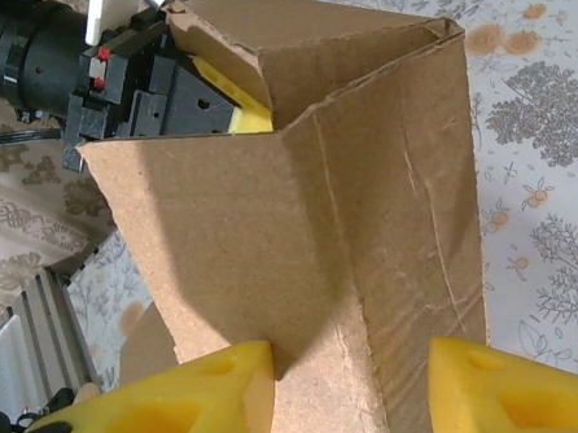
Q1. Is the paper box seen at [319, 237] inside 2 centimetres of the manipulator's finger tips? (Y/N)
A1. N

